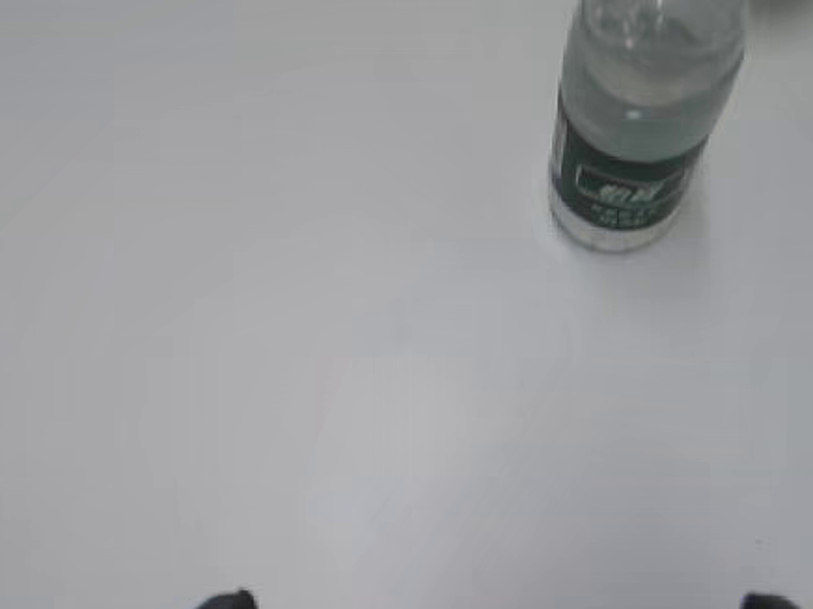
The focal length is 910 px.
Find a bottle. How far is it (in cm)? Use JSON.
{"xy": [651, 66], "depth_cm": 29.4}
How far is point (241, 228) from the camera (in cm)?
40.8
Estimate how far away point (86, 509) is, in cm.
37.4
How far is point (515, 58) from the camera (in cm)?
42.8
